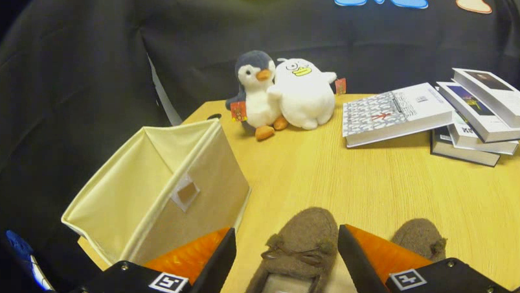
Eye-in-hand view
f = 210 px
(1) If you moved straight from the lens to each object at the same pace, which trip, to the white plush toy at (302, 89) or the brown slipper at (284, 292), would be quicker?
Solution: the brown slipper
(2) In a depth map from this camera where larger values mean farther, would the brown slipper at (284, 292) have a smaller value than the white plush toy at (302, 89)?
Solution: yes
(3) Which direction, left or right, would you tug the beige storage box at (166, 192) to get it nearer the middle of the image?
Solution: right
